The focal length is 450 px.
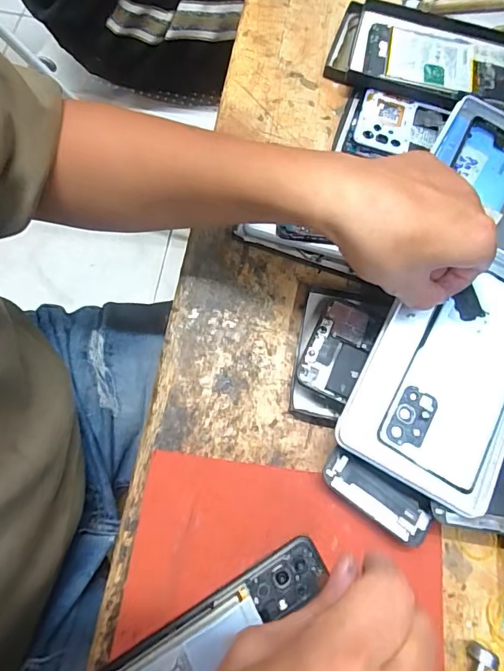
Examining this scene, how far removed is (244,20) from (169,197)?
0.279 meters

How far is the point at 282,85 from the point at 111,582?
42.7 cm

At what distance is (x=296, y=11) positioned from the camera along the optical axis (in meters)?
0.429

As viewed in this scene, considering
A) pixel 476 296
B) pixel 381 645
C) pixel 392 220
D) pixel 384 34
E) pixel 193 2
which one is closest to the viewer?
pixel 381 645

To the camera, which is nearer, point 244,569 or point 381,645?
point 381,645

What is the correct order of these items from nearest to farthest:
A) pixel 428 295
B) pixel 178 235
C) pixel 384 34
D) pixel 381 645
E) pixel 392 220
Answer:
pixel 381 645 < pixel 392 220 < pixel 428 295 < pixel 384 34 < pixel 178 235

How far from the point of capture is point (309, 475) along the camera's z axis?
32.9 cm

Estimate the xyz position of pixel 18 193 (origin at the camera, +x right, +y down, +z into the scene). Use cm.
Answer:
(-15.2, -9.4, 29.1)

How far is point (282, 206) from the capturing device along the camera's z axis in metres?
0.245

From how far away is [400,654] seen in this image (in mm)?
190

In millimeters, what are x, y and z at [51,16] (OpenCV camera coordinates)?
(-275, -438, 578)

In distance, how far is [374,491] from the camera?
307 mm

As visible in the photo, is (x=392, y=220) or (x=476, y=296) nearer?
(x=392, y=220)

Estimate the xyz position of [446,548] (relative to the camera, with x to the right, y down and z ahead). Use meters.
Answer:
(0.134, 0.143, 0.324)

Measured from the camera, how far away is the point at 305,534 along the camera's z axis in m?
0.316

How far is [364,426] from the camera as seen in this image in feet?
0.993

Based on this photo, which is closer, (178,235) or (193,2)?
(193,2)

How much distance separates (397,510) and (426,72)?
0.375 metres

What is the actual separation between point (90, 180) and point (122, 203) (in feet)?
0.078

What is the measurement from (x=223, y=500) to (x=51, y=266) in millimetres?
933

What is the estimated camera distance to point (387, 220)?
231 mm

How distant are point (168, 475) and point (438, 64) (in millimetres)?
425

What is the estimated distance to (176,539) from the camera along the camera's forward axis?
0.316 meters
